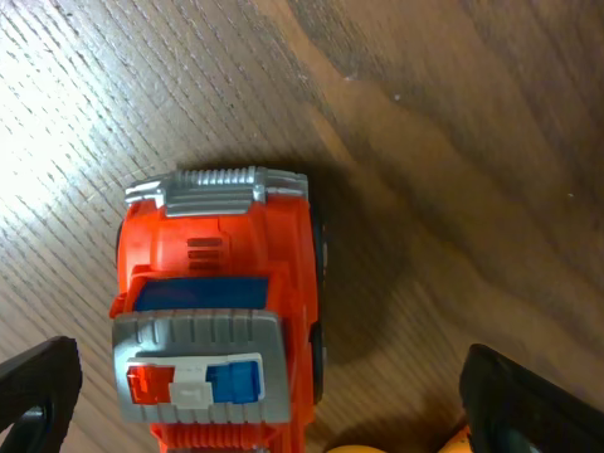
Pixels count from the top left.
The distance of the surface at <117, 361> from the surface at <436, 62> is about 12.3 centimeters.
By my estimate, the surface at <50, 191> is 13.9 centimeters from the camera.
The distance from the camera to the surface at <117, 361> is 8.6 centimeters.
By my estimate, the surface at <287, 233> is 10.8 centimeters from the camera.
The range from the camera to the surface at <436, 62> is 13.0 centimeters.
The distance between the lens and the surface at <72, 53> is 12.3 centimeters.
